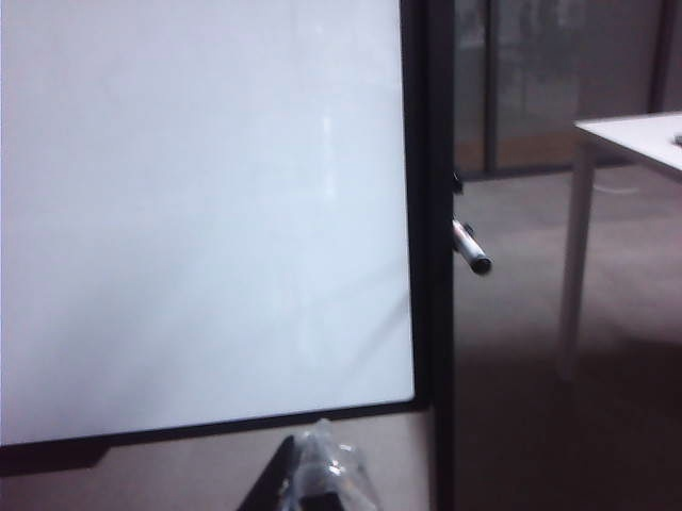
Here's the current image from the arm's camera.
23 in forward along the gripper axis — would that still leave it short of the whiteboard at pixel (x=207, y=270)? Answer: no
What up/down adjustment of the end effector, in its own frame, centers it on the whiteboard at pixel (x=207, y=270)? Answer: 6.0 in down
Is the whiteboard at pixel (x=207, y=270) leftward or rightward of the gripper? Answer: left
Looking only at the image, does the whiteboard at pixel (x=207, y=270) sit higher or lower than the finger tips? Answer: higher
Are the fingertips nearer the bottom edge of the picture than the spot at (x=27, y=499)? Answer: no
